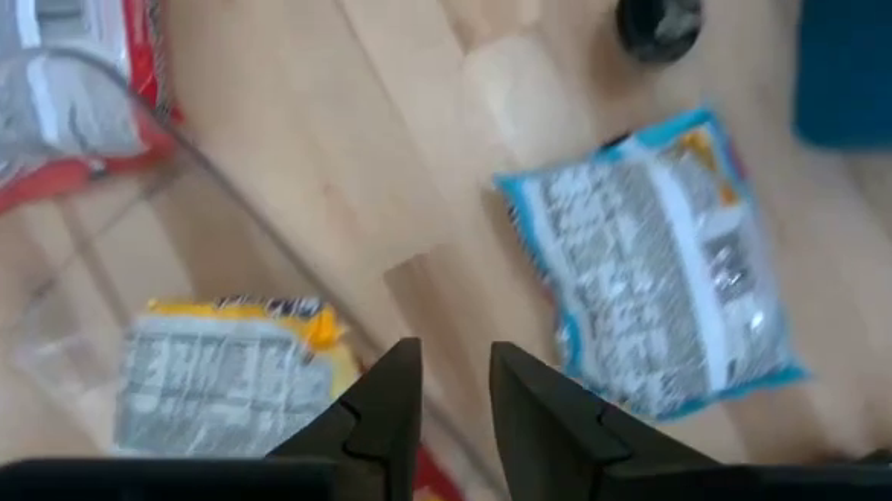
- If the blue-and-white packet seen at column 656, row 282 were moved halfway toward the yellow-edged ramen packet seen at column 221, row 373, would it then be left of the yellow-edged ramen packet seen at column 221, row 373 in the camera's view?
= no
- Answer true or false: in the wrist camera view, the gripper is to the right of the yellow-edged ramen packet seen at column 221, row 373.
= true
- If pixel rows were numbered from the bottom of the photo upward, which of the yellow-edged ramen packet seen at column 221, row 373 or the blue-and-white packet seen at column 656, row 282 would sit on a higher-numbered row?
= the blue-and-white packet
